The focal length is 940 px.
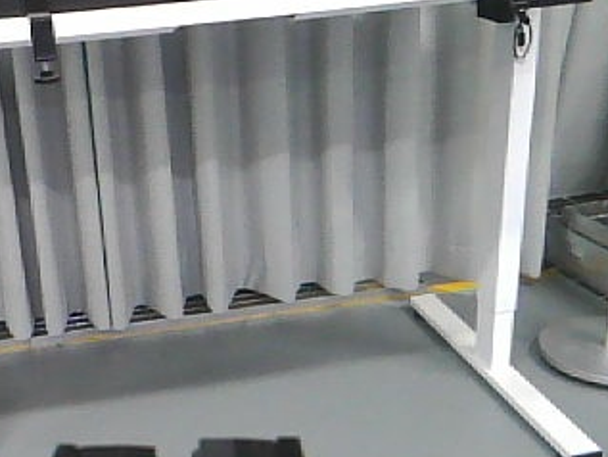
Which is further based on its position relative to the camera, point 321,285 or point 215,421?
point 321,285

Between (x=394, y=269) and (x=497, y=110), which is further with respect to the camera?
(x=394, y=269)

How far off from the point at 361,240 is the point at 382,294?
0.471 feet

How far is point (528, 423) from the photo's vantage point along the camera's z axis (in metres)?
1.836

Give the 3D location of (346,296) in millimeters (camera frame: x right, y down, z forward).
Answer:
(101, 165, 2311)

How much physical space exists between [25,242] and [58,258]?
8.0 cm

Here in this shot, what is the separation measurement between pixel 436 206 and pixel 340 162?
0.972ft

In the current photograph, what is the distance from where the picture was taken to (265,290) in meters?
2.276

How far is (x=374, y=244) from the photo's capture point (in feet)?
7.640

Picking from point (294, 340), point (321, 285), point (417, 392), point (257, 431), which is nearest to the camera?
point (257, 431)

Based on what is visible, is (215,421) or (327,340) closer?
(215,421)

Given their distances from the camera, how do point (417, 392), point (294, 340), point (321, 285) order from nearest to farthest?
point (417, 392) < point (294, 340) < point (321, 285)

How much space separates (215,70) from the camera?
2.027 m

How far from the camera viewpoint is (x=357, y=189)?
7.416 feet

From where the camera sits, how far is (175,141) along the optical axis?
81.45 inches

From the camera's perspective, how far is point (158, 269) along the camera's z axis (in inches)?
84.22

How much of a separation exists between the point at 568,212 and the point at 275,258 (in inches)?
28.43

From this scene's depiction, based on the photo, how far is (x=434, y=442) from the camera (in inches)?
70.18

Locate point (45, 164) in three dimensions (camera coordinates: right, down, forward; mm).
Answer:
(-550, -139, 1974)

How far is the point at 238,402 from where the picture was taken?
1.894m

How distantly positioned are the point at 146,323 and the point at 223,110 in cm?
52.4

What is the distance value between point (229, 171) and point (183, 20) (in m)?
0.878

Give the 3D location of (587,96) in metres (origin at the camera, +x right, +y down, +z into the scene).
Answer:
(0.700, -0.326, 2.512)
